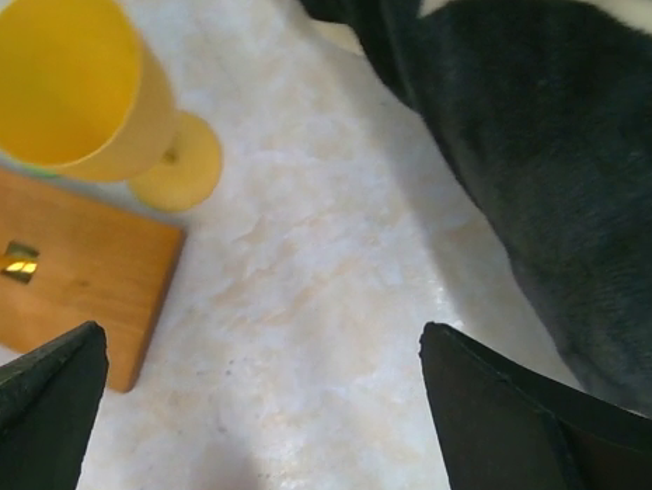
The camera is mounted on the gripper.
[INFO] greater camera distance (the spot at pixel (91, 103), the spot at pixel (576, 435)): the spot at pixel (91, 103)
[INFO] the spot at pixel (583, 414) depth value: 0.086m
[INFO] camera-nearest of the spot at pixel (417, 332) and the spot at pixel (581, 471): the spot at pixel (581, 471)
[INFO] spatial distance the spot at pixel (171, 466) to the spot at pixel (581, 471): 0.355m
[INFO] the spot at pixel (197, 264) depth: 0.387m
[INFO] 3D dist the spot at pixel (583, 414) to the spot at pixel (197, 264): 0.329m
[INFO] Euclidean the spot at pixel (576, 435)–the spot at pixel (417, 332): 0.302m
